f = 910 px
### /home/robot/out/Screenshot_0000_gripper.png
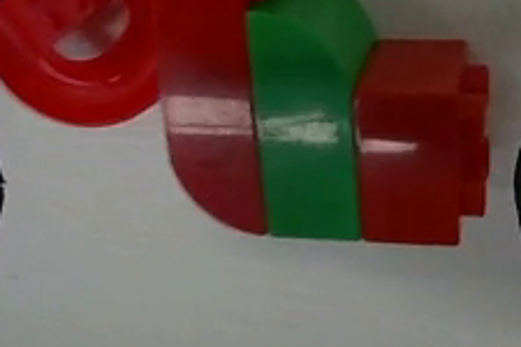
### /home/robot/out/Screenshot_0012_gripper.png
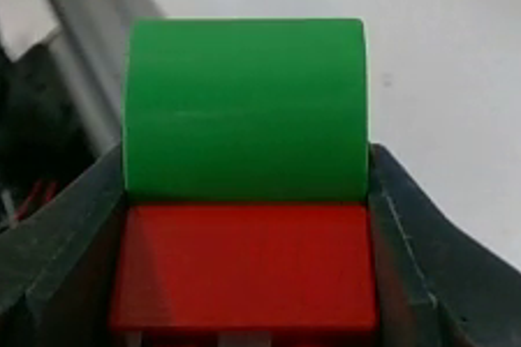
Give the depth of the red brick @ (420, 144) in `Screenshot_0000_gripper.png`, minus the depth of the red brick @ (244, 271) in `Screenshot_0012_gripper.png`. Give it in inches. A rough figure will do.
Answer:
2 inches
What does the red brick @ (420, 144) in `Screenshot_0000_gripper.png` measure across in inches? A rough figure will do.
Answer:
1 inch
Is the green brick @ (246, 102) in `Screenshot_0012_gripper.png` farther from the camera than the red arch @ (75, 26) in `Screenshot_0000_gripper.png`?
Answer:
no
